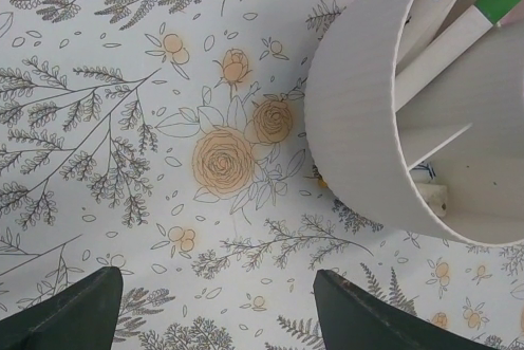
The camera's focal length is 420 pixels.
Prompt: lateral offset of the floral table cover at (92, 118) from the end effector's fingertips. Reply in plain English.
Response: It's 6.8 cm to the left.

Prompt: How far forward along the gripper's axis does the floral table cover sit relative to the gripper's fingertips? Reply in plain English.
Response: 10.4 cm.

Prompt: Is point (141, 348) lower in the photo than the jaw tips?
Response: Yes.

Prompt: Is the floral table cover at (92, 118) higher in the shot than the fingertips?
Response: Yes.

